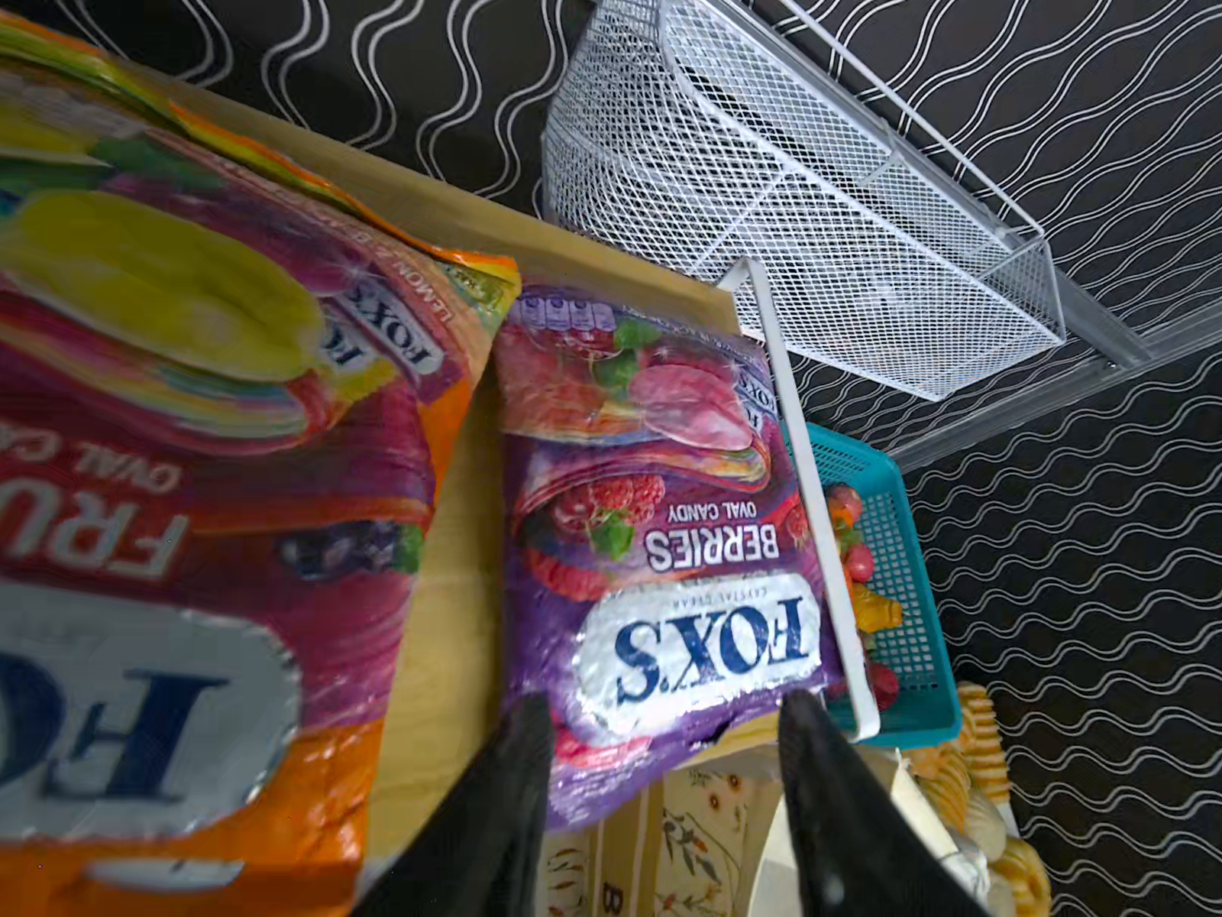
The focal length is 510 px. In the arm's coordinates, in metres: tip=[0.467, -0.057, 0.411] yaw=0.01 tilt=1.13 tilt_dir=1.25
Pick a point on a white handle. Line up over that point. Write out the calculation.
White handle: at (837, 590)
Going straight down, the gripper lands at: (547, 740)
Gap right in the image ≈ 0.110 m
Gap up in the image ≈ 0.050 m
Image right, in the arm's axes = (cos(yaw), sin(yaw)) = (cos(0.01), sin(0.01)) = (1.000, 0.010)
Image up, in the arm's axes = (-sin(yaw), cos(yaw)) = (-0.010, 1.000)
Move = gap right × image right + gap up × image up = 0.110 × (1.000, 0.010) + 0.050 × (-0.010, 1.000) = (0.110, 0.051) m
New position = tip + move = (0.467, -0.057) + (0.110, 0.051) = (0.577, -0.006) m
Distance to move = √(0.110² + 0.051²) = 0.121 m
Lined up before moving (within 0.02 m)? 0.121 ≥ 0.02, so no
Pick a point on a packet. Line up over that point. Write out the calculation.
Packet: at (664, 584)
Going straight down, the gripper lands at: (547, 740)
Gap right in the image ≈ 0.026 m
Gap up in the image ≈ 0.038 m
Image right, in the arm's axes = (cos(yaw), sin(yaw)) = (cos(0.01), sin(0.01)) = (1.000, 0.010)
Image up, in the arm's axes = (-sin(yaw), cos(yaw)) = (-0.010, 1.000)
Move = gap right × image right + gap up × image up = 0.026 × (1.000, 0.010) + 0.038 × (-0.010, 1.000) = (0.026, 0.038) m
New position = tip + move = (0.467, -0.057) + (0.026, 0.038) = (0.493, -0.019) m
Distance to move = √(0.026² + 0.038²) = 0.046 m
Lined up before moving (within 0.02 m)? 0.046 ≥ 0.02, so no
